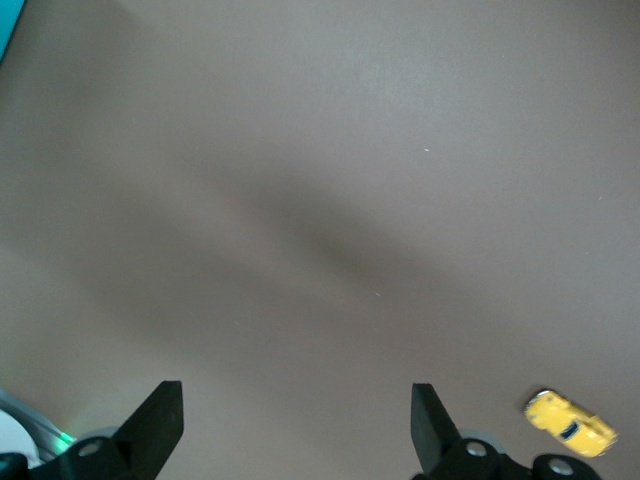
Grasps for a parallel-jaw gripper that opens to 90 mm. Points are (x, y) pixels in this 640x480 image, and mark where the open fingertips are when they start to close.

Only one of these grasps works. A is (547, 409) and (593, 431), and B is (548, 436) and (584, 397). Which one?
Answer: B

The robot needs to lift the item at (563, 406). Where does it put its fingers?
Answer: [[550, 436], [583, 399]]

